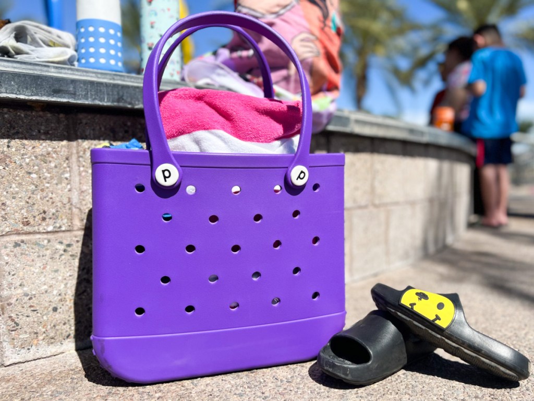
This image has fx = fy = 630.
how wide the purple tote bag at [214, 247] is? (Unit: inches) 13.7
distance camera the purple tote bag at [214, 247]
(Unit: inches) 34.3
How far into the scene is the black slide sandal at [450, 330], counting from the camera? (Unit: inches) 33.6
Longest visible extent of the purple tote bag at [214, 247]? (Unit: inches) 19.5
